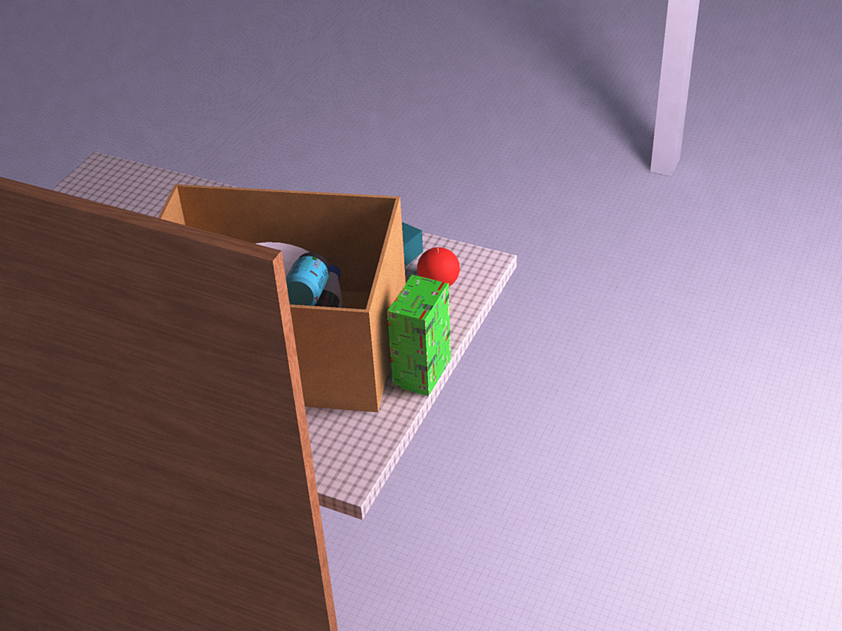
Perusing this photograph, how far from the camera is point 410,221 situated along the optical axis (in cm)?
348.9

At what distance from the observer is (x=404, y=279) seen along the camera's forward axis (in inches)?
85.47

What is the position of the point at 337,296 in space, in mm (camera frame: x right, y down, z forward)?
(-140, -32, 2024)

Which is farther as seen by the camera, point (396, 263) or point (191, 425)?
point (396, 263)

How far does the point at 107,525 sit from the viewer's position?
190.2cm

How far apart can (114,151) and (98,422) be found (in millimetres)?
2273

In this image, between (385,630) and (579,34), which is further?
(579,34)

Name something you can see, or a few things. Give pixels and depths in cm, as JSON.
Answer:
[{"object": "box", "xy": [419, 334], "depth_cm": 191.8}]

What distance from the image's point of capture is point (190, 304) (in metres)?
1.450

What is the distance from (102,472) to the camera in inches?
70.88

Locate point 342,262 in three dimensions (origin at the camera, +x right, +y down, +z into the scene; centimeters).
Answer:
(-14.1, -9.5, 216.7)

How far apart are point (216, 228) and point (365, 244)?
271 millimetres

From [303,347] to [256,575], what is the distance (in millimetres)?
359

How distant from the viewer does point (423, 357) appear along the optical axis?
194.8cm

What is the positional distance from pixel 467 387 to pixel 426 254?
0.853 meters

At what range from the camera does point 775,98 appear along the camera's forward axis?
3905 millimetres

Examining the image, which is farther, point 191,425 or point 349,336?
point 349,336

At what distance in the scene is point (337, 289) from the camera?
202.6cm
